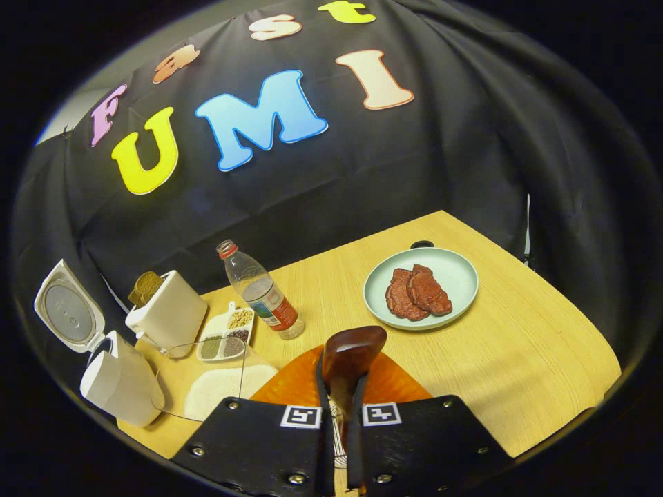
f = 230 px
(1) how much behind pixel (382, 377) is pixel (255, 330)
Use centimeters. Return JSON.
Solution: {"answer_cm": 33.1}
(2) Say how far pixel (223, 213) is from pixel (214, 226). Use centimeters. Return JSON.
Solution: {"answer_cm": 5.9}
(3) Guess how far pixel (251, 190) is from the lens. Use centimeters. Return JSON.
Solution: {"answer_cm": 62.1}
(4) Using depth, how far is pixel (159, 193) from pixel (255, 330), in centimeters? Return JSON.
Solution: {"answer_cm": 60.9}
(5) Give an estimate of the distance between pixel (203, 139) and pixel (251, 190). Use centimeters. Return JSON.
Solution: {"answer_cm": 26.3}
(6) Need depth of pixel (159, 193) from the camera. Use centimeters. Return JSON.
Solution: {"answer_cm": 56.9}
